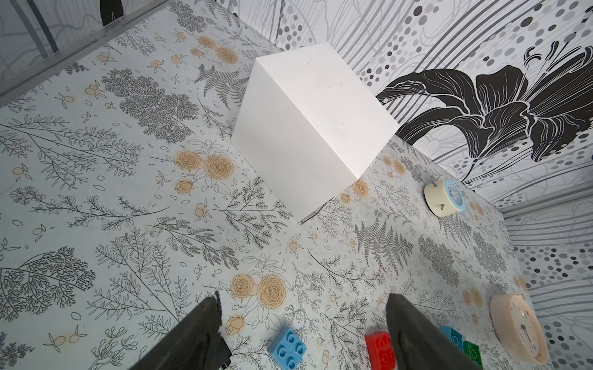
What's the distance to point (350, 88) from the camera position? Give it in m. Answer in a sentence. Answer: It's 0.292 meters away.
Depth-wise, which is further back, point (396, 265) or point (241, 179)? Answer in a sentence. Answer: It would be point (396, 265).
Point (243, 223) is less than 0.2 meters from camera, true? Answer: no
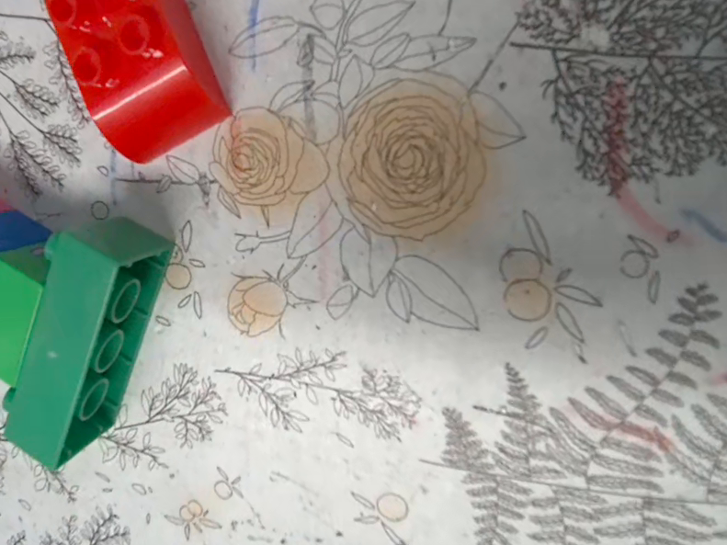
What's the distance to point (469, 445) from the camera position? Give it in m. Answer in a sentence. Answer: It's 0.175 meters away.
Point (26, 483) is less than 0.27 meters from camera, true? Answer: yes
